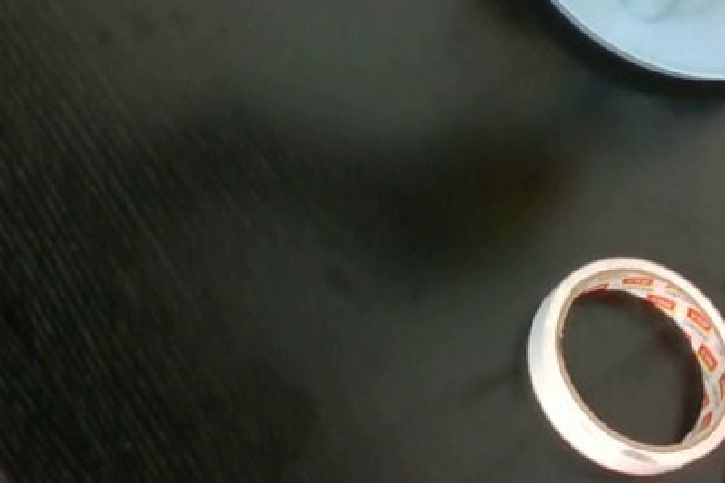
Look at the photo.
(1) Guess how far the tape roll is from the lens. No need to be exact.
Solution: 48 centimetres.
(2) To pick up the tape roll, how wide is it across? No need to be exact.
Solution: 9 centimetres.
